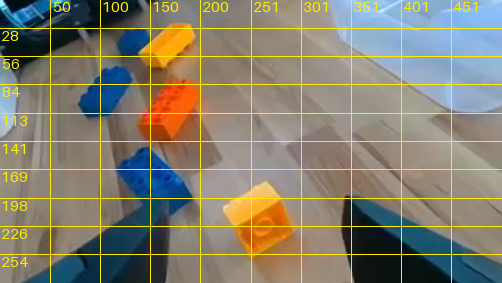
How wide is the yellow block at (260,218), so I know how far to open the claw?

3.3cm

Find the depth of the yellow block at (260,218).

24.3cm

